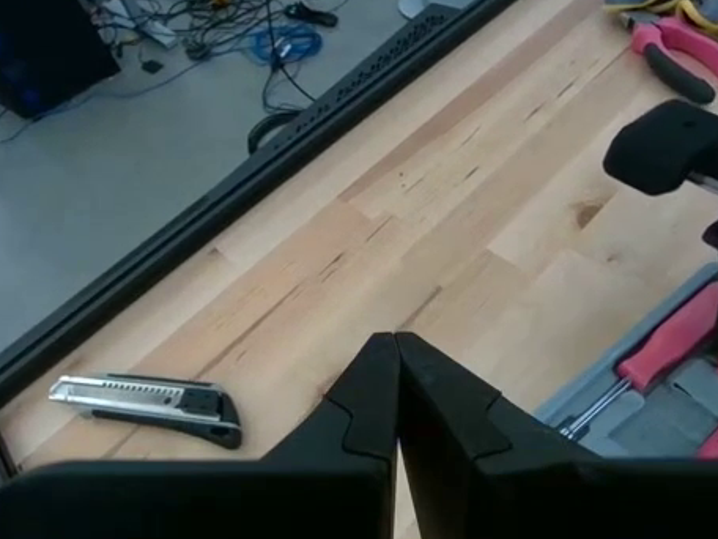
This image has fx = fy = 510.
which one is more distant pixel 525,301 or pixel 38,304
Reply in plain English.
Pixel 38,304 is further away.
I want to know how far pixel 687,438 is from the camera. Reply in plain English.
27.8cm or so.
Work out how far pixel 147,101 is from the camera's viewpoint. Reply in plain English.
Somewhere near 211.6cm.
